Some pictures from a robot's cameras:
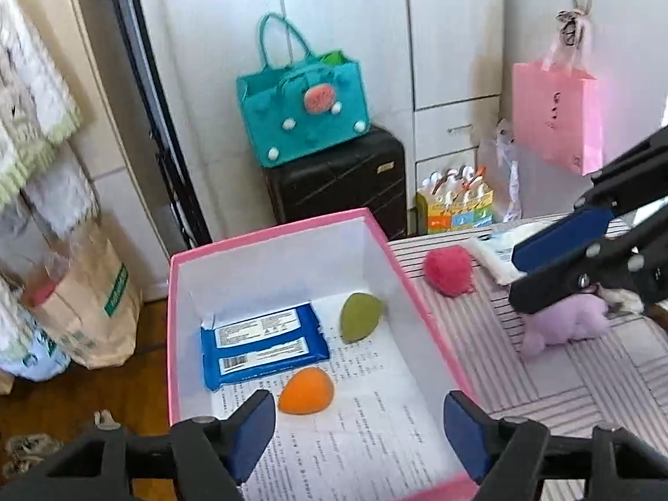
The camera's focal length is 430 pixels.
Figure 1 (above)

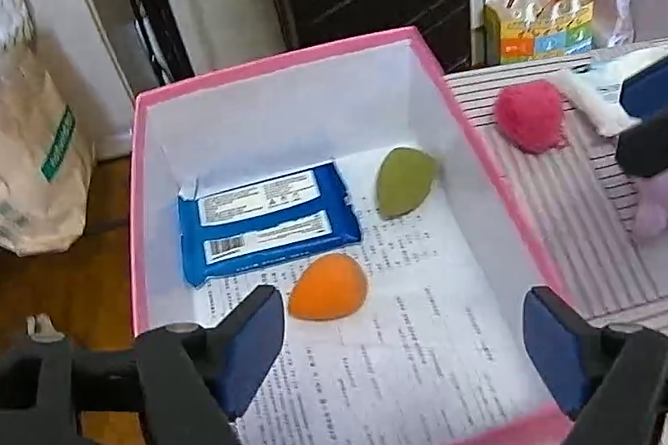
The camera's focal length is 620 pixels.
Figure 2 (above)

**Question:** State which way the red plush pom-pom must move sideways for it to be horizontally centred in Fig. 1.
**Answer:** left

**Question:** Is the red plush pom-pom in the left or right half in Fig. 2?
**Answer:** right

